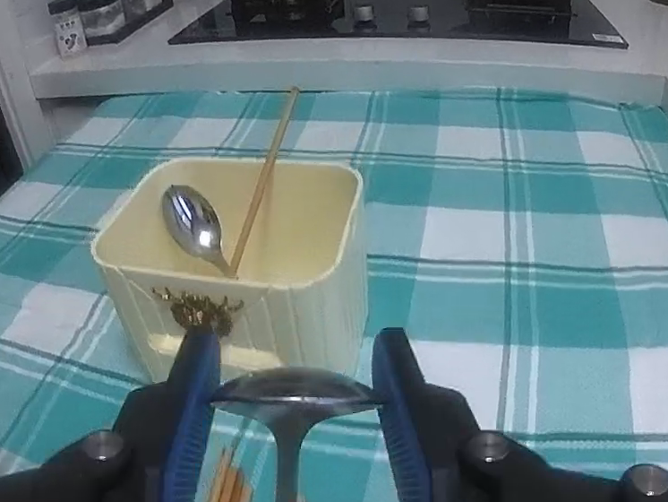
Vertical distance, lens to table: 0.32 meters
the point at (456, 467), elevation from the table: 0.24 meters
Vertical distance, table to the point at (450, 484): 0.24 meters
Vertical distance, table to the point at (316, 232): 0.07 meters
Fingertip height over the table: 0.22 meters
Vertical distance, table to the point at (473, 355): 0.00 meters
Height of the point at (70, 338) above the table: 0.00 meters
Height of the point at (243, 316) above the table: 0.10 meters
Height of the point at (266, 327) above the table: 0.09 meters
